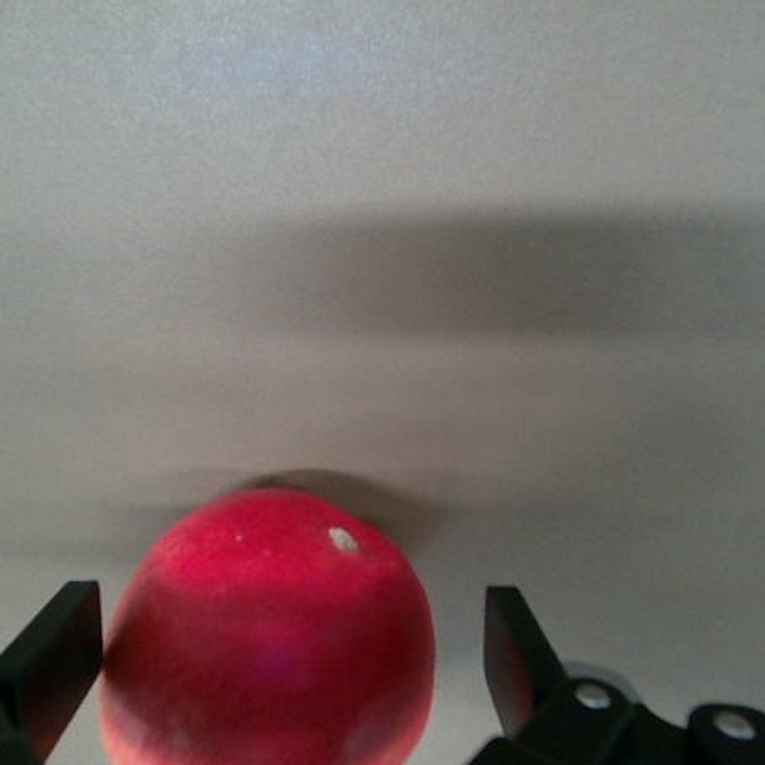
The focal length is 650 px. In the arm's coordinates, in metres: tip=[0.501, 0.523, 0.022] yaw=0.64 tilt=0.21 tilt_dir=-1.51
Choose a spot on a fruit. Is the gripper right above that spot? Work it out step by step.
Fruit: at (272, 634)
Going straight down, the gripper lands at: (298, 600)
Offset right in the picture ~ 0.000 m
Offset up in the picture ~ 0.012 m, ignoring height (the point only appears below the landing spot because of the viewpoint)
Picture right, in the arm's axes = (cos(yaw), sin(yaw)) = (cos(0.64), sin(0.64)) = (0.802, 0.597)
Picture up, in the arm's axes = (-sin(yaw), cos(yaw)) = (-0.597, 0.802)
Move = offset right * picture right + offset up * picture up = 0.000 * (0.802, 0.597) + 0.012 * (-0.597, 0.802) = (-0.007, 0.010) m
New position = tip + move = (0.501, 0.523) + (-0.007, 0.010) = (0.494, 0.533) m
Distance to move = sqrt((-0.007)**2 + 0.010**2) = 0.012 m
Lined up (within 0.02 m)? 0.012 < 0.02, so yes
